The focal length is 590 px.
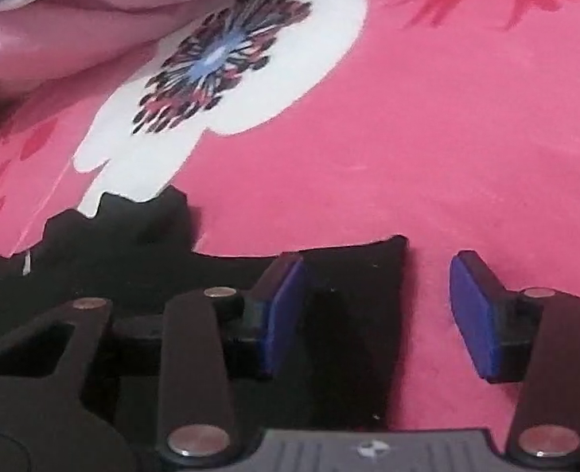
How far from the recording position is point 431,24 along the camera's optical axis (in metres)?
0.239

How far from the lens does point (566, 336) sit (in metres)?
0.084

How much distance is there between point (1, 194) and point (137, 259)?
0.313m

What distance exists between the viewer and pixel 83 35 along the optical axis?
43.5cm

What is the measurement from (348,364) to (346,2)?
21.0 cm

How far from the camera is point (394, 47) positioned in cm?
24.7

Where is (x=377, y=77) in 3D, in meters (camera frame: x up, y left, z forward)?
(0.066, -0.036, 0.241)

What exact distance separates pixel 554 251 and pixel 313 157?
0.114m

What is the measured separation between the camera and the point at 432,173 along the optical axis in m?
0.191

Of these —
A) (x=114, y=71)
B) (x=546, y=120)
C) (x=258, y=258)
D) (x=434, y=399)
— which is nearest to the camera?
(x=434, y=399)

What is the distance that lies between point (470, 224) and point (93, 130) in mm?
335

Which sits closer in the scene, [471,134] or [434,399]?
[434,399]

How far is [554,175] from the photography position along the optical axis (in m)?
0.159

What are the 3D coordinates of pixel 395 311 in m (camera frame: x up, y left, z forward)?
(-0.021, -0.028, 0.157)

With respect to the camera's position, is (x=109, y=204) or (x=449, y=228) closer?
(x=449, y=228)

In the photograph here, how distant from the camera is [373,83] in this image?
0.791 feet

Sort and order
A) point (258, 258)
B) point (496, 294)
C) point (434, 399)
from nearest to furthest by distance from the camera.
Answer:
point (496, 294), point (434, 399), point (258, 258)

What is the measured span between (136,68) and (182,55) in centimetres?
6.5

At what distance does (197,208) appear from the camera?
0.267 m

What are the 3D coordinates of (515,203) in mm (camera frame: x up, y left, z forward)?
(8, -65, 162)

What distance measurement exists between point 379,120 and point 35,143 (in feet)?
1.264

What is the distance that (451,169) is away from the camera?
186 mm

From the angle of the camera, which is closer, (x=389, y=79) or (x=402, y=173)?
(x=402, y=173)
